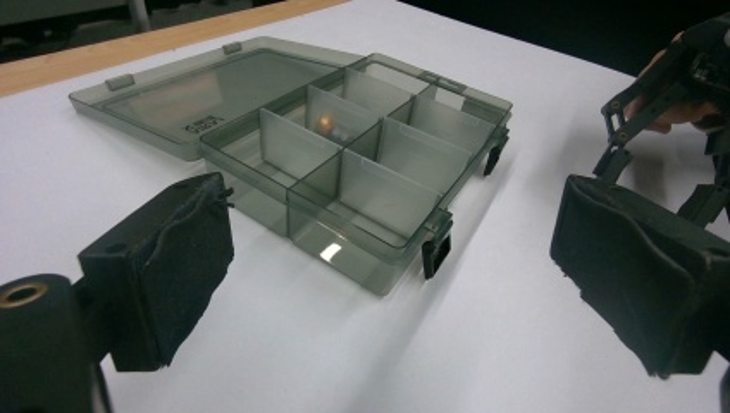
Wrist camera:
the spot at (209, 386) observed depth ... 0.153 m
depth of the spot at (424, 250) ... 0.190 m
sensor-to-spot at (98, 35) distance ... 1.782 m
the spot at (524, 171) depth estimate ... 0.307 m
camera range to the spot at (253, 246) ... 0.209 m
